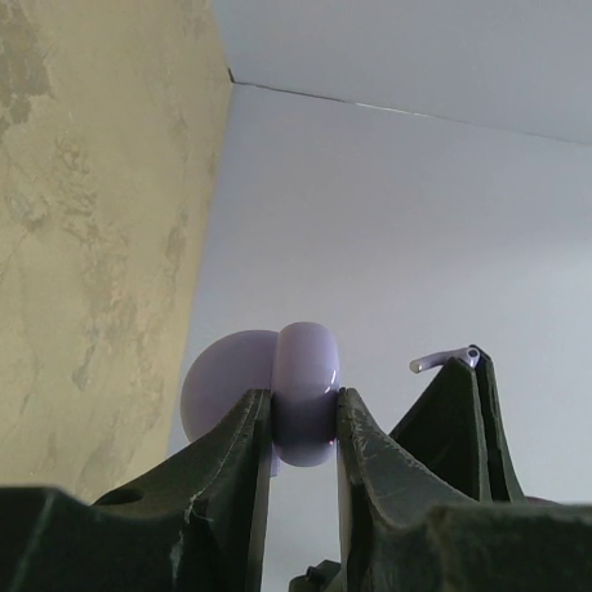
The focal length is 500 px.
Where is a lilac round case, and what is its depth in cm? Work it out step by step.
Location: (305, 368)
Edge pixels: (305, 323), (305, 466)
Span in pixels = 466 - 323 = 143 px
Actual span: about 4.3 cm
Depth = focal length * actual span / span in pixels = 500 * 4.3 / 143 = 15.0 cm
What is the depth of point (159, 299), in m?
0.609
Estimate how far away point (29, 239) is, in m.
0.315
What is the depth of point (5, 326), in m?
0.306
